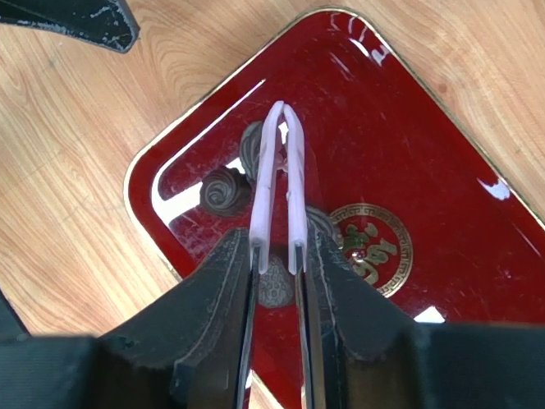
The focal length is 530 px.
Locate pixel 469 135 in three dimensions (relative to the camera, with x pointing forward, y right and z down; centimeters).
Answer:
(27.2, 10.2, -3.6)

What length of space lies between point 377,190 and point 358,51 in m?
0.08

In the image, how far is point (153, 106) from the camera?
1.020 ft

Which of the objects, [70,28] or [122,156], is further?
[122,156]

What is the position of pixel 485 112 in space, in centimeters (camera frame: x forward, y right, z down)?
(28.8, 11.7, -5.1)

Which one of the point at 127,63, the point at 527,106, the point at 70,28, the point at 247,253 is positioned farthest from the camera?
the point at 127,63

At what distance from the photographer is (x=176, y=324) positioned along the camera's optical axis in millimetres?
82

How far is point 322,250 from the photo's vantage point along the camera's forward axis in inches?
4.75

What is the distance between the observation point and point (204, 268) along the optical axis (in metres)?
0.11

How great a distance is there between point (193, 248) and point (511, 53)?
0.21 meters

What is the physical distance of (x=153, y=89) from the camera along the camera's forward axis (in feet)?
1.02

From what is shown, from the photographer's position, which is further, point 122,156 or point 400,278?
point 122,156

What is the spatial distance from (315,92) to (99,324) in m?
0.18

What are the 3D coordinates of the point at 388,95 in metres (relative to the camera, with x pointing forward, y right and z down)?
(0.292, 0.065, -0.061)

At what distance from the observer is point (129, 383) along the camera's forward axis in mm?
44

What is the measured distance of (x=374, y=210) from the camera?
29.3 centimetres

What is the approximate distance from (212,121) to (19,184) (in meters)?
0.13

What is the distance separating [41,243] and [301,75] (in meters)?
0.18

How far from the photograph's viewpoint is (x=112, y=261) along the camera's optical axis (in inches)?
12.39

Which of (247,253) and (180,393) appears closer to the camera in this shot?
(180,393)

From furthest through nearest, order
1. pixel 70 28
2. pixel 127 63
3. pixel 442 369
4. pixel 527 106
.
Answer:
pixel 127 63, pixel 527 106, pixel 70 28, pixel 442 369

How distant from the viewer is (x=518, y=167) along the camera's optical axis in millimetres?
286

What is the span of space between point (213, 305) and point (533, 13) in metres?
0.28
